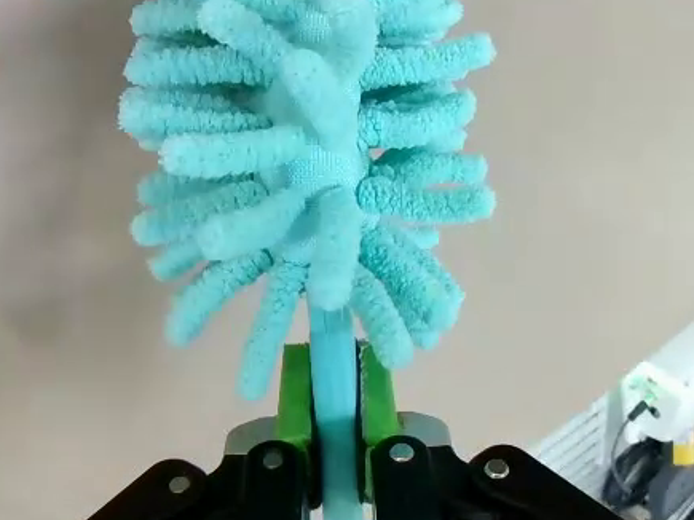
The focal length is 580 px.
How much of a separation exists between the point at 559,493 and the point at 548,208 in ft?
0.878

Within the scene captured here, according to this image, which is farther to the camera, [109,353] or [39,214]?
[109,353]

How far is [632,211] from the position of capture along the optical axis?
382 mm

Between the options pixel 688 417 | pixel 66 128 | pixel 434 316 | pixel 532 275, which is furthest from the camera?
pixel 688 417

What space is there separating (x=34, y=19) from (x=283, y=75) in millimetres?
150

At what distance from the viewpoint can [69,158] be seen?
0.205m

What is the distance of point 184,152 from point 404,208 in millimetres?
42

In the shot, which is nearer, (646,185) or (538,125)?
(538,125)

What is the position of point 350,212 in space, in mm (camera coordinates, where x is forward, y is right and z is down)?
(102, 1, -8)

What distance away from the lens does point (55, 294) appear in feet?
0.714

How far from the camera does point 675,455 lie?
0.770 meters

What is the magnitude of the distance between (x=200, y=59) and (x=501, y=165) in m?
0.241

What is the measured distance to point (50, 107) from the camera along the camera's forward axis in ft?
0.640

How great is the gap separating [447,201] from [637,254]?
35.1cm

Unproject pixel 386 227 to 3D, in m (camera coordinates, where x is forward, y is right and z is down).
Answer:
(0.113, 0.008, -0.006)

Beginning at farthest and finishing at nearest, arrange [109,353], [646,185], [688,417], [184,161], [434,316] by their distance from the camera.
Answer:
[688,417] > [646,185] > [109,353] > [434,316] > [184,161]

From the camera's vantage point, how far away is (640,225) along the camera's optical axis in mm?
392

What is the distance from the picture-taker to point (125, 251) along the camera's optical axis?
0.227 metres

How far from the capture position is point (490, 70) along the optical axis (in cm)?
28.6

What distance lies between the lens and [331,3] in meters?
0.092

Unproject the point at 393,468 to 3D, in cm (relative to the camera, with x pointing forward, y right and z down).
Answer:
(10.3, 0.9, 3.9)

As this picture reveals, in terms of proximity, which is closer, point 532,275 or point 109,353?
point 109,353

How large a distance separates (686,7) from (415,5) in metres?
0.379
